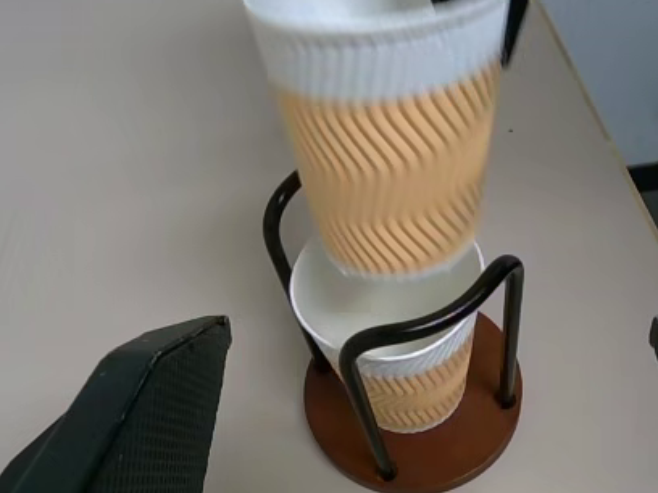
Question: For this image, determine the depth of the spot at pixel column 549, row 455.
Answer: 27.4 centimeters

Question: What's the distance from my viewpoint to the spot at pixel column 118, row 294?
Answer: 38.3 centimeters

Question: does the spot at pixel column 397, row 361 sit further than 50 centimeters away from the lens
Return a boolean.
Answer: false

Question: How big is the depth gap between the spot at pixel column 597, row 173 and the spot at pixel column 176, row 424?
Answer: 29.5 centimeters

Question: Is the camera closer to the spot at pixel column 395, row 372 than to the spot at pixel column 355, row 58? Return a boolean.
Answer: false

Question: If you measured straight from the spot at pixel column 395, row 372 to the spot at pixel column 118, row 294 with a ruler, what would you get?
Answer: 21.7 centimeters

